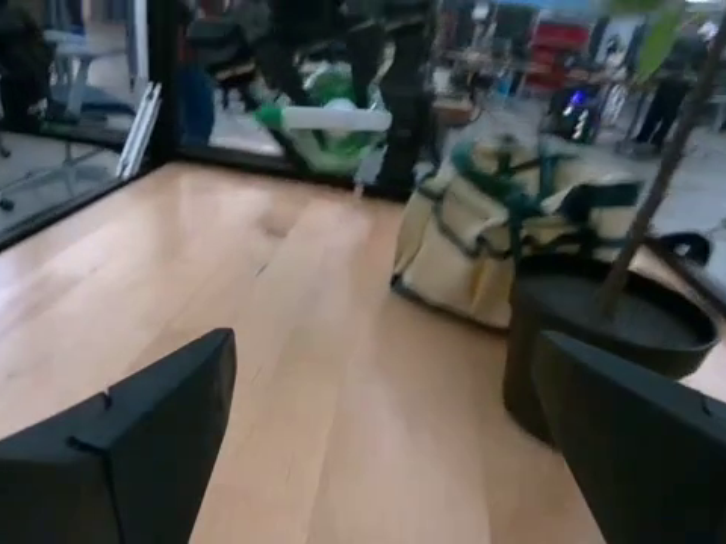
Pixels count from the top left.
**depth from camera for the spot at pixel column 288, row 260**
about 19.4 inches

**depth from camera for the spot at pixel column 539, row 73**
about 167.6 inches

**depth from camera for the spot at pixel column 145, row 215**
about 21.2 inches

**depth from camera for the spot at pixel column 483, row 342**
about 16.3 inches

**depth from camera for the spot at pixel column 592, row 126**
about 172.6 inches

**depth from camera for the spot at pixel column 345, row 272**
about 19.2 inches

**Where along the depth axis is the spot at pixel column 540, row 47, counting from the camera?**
about 164.1 inches

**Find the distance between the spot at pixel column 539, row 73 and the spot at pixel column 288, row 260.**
about 174.1 inches

